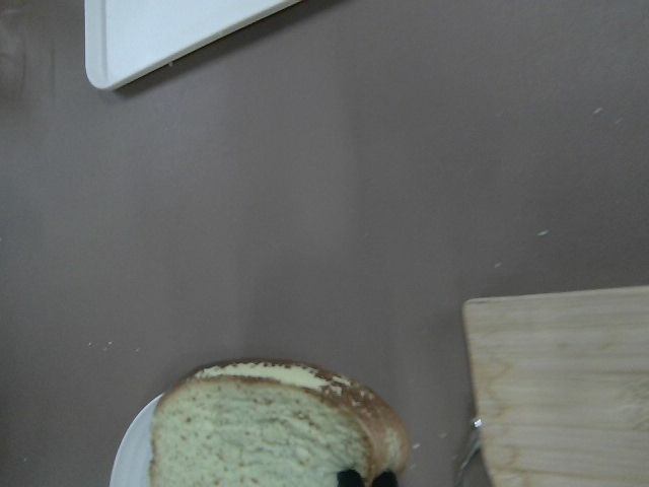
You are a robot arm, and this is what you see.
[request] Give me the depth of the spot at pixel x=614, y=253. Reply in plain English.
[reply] Roughly 9.3 inches from the viewpoint.
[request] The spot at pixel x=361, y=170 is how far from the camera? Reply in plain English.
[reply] That's 12.1 inches.
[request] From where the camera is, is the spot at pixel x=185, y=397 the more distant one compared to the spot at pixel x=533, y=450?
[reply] no
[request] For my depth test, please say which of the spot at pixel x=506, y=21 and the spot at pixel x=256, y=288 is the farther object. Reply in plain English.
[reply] The spot at pixel x=256, y=288 sits farther back.
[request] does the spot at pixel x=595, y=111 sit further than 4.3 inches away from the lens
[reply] yes
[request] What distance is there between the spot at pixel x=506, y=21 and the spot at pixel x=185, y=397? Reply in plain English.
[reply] About 10.3 inches apart.
